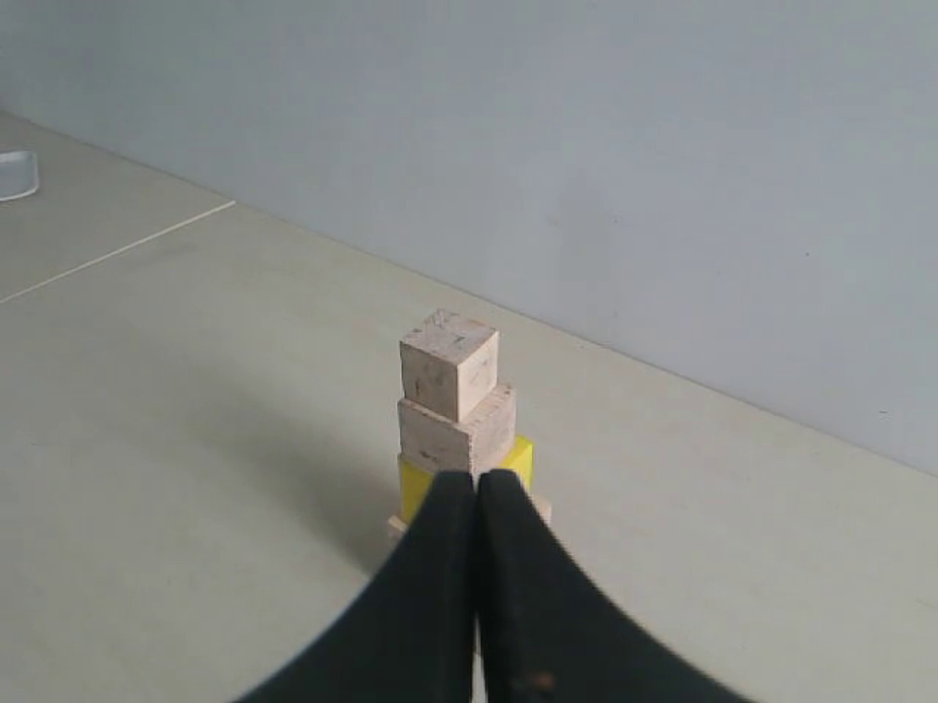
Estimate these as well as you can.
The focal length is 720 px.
1. Jaw opening for the small cube at (450,352)?
[A] 34 millimetres
[B] 61 millimetres
[B] 61 millimetres
2. How far is the yellow cube at (519,460) from me, looking through this camera?
[A] 768 millimetres
[B] 443 millimetres
[C] 256 millimetres
[B] 443 millimetres
3. The small cube at (450,352) and the thin white strip: which is further from the camera?
[A] the small cube
[B] the thin white strip
[B] the thin white strip
4. how far between the small cube at (450,352) and the thin white strip at (229,204)
[A] 771 millimetres
[B] 329 millimetres
[C] 504 millimetres
[D] 1179 millimetres
[A] 771 millimetres
